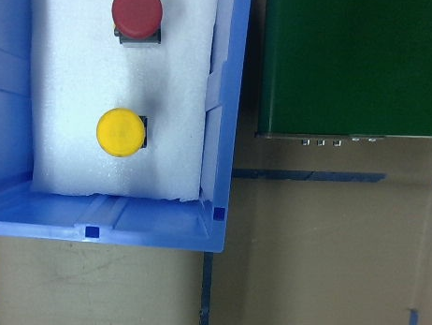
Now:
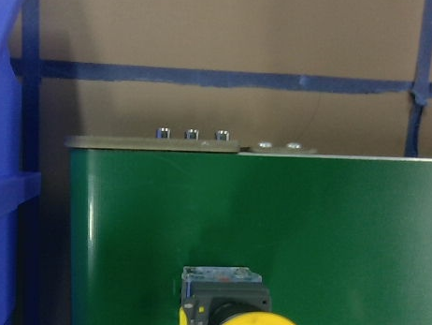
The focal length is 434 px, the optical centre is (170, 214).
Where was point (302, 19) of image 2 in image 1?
out of view
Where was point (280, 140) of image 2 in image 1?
out of view
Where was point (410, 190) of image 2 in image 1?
out of view
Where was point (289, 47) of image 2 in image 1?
out of view
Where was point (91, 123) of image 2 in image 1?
out of view
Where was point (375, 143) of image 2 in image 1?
out of view
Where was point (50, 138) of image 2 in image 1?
out of view
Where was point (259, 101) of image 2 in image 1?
out of view
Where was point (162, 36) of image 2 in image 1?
out of view
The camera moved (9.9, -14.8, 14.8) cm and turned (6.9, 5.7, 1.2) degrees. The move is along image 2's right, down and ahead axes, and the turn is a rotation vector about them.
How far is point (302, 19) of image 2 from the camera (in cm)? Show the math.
In image 1: out of view, so can't triangulate
Depth ≈ 30.3 cm
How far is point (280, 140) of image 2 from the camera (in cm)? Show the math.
In image 1: out of view, so can't triangulate
Depth ≈ 31.2 cm
